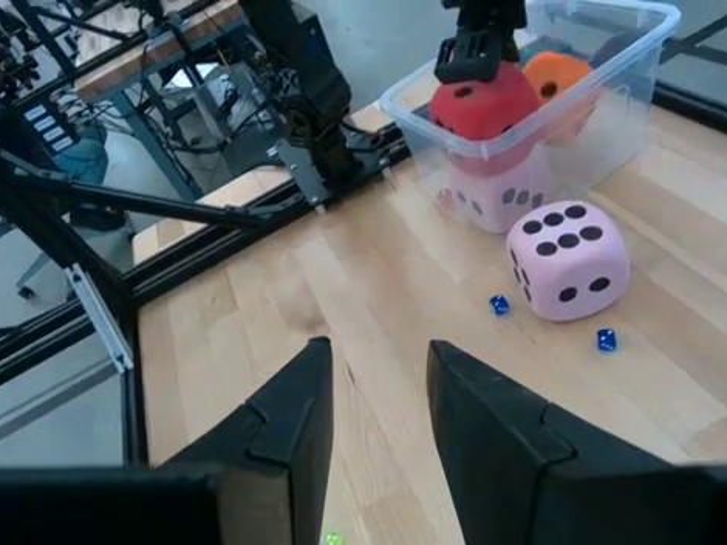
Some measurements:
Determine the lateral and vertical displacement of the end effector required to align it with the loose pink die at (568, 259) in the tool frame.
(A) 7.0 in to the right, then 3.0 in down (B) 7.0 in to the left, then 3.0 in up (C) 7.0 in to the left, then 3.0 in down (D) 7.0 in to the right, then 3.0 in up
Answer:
(A) 7.0 in to the right, then 3.0 in down
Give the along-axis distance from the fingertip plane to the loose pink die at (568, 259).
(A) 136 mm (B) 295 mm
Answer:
(B) 295 mm
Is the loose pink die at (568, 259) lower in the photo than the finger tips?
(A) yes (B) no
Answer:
(B) no
